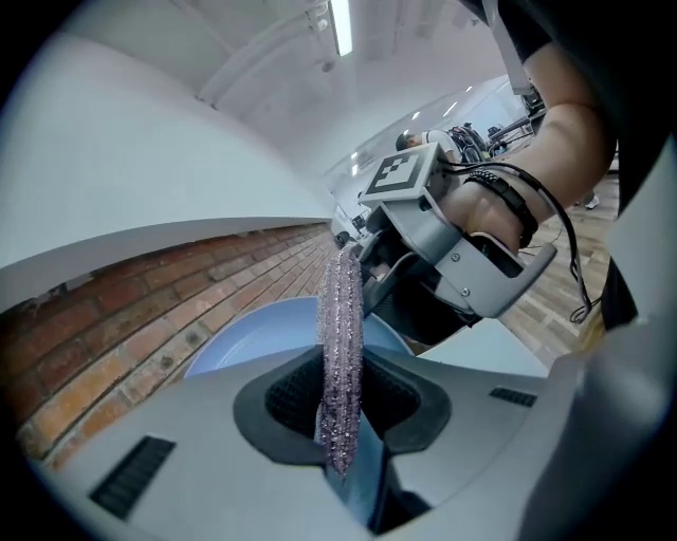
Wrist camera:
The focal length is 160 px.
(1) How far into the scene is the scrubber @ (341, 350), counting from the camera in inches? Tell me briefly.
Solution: The scrubber @ (341, 350) is at a depth of 3.0in.
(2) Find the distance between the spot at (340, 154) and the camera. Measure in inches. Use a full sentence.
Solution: From the viewpoint of this photo, the spot at (340, 154) is 94.1in away.
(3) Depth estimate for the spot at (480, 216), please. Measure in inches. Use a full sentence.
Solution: The range from the camera to the spot at (480, 216) is 3.3in.
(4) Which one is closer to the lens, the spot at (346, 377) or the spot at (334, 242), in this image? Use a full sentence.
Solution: Of the spot at (346, 377) and the spot at (334, 242), nearest the camera position is the spot at (346, 377).
